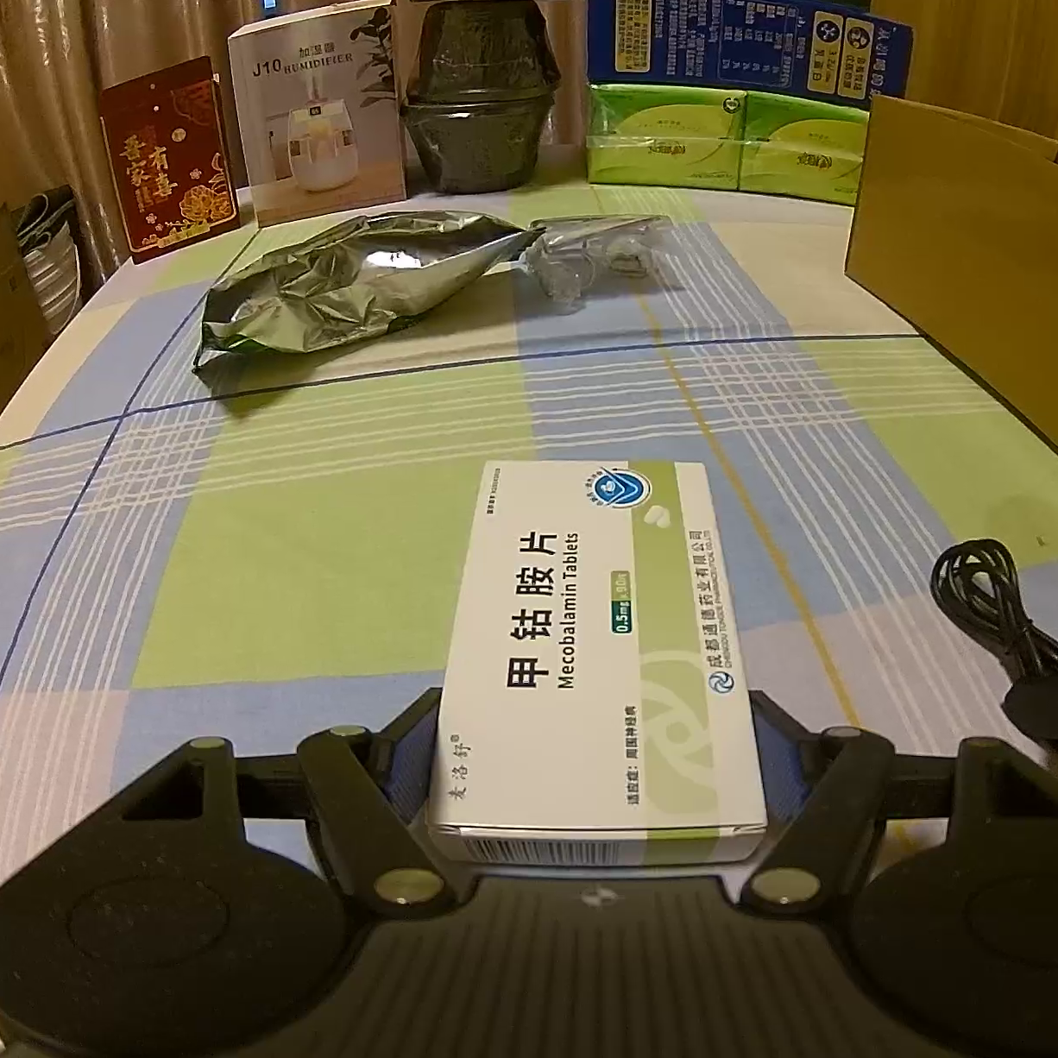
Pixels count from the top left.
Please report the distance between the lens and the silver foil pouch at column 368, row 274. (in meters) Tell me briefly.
Roughly 0.280m.

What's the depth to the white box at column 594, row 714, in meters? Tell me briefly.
The white box at column 594, row 714 sits about 0.134m away.

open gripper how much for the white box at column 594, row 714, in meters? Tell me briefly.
It's about 0.067m across.

